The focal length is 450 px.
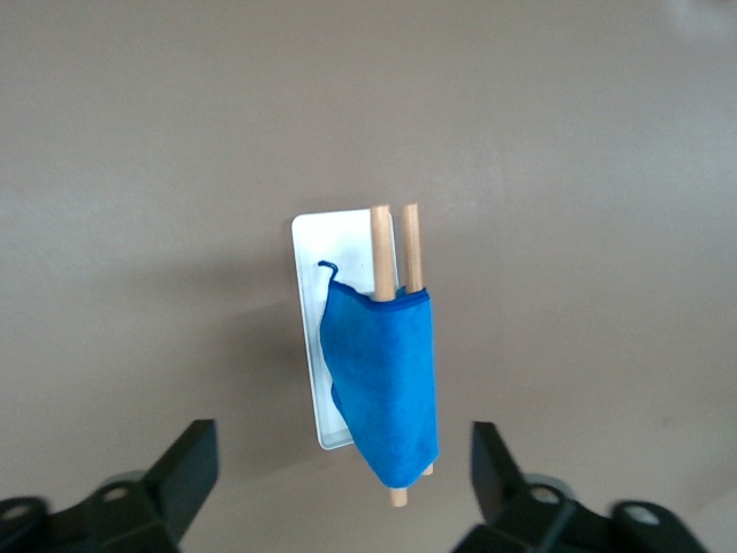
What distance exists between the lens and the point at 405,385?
34.0cm

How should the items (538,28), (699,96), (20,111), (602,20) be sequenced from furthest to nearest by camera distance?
(699,96) → (602,20) → (538,28) → (20,111)

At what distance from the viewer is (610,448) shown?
24.92 inches

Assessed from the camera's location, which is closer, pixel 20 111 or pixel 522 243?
pixel 20 111

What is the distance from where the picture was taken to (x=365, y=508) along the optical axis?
18.95 inches

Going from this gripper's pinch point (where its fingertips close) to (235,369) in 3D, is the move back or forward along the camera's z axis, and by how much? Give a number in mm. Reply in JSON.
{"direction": "forward", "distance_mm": 254}

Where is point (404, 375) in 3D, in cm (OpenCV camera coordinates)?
(2.5, 7.1, 33.8)

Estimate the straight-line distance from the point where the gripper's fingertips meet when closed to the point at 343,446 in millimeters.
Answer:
322

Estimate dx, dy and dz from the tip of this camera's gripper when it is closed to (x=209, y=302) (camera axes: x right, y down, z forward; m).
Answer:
(-0.138, -0.043, 0.242)

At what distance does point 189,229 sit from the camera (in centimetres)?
39.7

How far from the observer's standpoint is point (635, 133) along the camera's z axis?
62.1 cm

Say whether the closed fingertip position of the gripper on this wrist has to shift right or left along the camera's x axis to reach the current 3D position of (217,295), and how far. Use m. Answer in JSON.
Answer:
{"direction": "left", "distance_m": 0.132}

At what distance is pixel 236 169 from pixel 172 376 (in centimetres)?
19.5

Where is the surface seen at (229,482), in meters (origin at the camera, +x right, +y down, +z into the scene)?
(-0.135, 0.190, 0.421)

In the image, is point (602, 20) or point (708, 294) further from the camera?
point (708, 294)

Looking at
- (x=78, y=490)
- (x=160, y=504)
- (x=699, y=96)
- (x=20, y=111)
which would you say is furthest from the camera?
(x=699, y=96)

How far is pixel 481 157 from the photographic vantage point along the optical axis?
1.701 ft

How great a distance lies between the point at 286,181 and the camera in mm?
428

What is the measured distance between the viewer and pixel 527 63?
0.539m

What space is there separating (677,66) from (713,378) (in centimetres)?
49.3

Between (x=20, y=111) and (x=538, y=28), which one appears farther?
(x=538, y=28)

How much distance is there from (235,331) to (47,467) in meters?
0.182

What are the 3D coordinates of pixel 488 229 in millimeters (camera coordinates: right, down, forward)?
(138, -61, 528)

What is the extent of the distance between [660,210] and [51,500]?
0.797 m

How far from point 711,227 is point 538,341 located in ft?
1.273

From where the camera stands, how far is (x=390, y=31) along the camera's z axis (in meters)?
0.465

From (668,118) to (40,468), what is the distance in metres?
0.854
